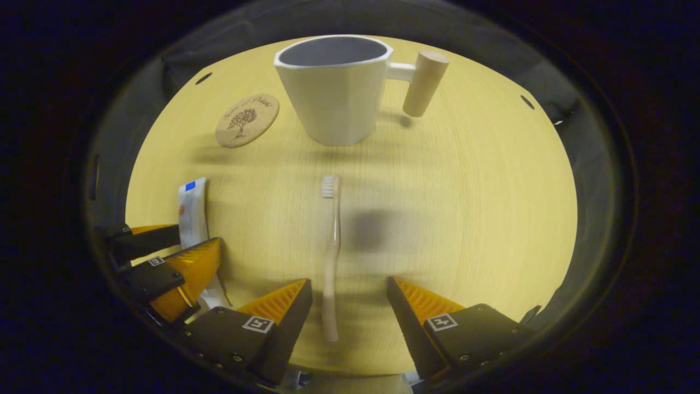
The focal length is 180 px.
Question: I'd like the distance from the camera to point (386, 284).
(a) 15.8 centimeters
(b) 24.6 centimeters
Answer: (a)

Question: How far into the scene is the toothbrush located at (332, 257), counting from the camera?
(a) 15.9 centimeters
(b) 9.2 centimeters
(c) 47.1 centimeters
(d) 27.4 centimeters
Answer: (a)

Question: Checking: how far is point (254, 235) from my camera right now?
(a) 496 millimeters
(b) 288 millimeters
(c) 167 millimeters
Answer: (c)

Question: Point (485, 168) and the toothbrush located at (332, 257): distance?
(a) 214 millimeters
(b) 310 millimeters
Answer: (a)

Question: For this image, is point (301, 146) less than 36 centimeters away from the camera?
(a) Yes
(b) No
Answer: (a)

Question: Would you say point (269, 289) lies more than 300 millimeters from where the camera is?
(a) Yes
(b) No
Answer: (b)

